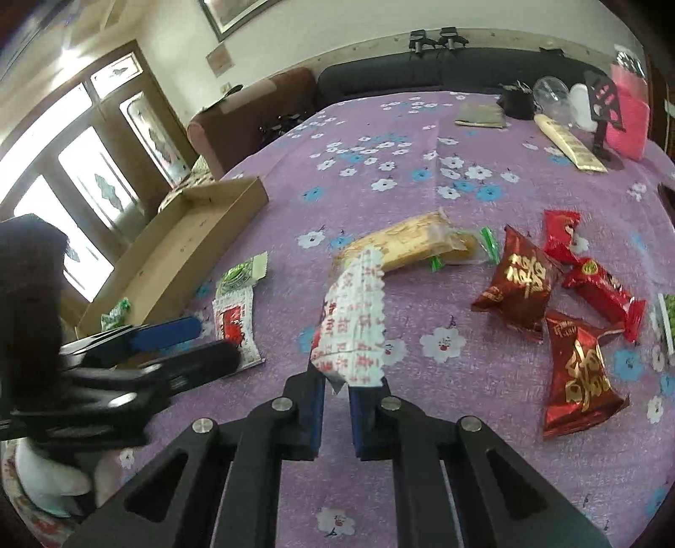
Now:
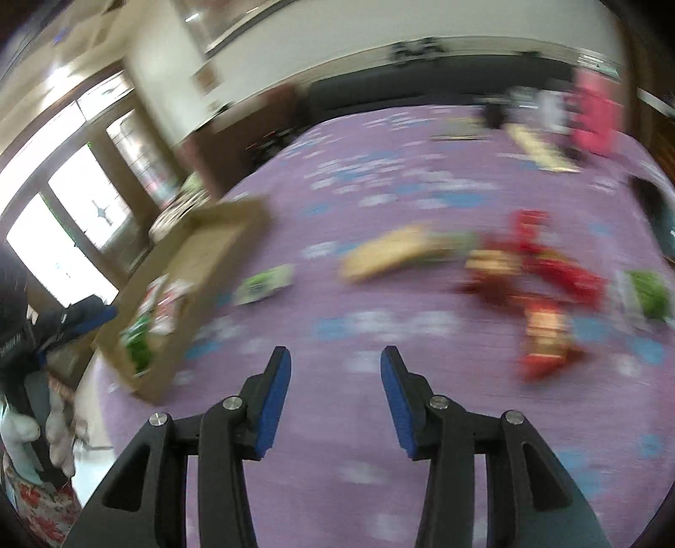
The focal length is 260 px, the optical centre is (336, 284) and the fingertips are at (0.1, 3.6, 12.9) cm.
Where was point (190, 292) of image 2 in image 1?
[170, 278]
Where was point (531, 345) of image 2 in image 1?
[558, 382]
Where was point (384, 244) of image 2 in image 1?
[385, 238]
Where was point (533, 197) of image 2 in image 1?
[559, 195]
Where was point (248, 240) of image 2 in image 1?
[238, 225]
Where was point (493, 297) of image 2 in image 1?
[515, 317]
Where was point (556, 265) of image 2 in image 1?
[594, 281]
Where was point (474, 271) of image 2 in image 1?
[493, 283]
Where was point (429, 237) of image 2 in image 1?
[439, 233]
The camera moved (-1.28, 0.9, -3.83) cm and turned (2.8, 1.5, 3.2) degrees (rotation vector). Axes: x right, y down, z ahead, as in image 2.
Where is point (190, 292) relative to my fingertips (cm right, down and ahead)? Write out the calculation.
Match in image 1: (170, 278)
Lens distortion: too large to triangulate
Depth ≈ 30.1 cm
Right of the camera ≈ -19.0 cm
Down from the camera ≈ 1.0 cm
From the fingertips = (right, down, depth) − fingertips = (-19.0, 1.0, 30.1) − (0.1, 3.6, 12.9) = (-19.1, -2.6, 17.2) cm
Between the fingers? no
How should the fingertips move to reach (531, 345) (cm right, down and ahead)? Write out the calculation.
Match in image 1: (558, 382)
Lens distortion: too large to triangulate
Depth ≈ 12.8 cm
Right of the camera ≈ 12.4 cm
Down from the camera ≈ 3.8 cm
From the fingertips = (right, down, depth) − fingertips = (12.4, 3.8, 12.8) − (0.1, 3.6, 12.9) = (12.3, 0.2, -0.1) cm
Between the fingers? no
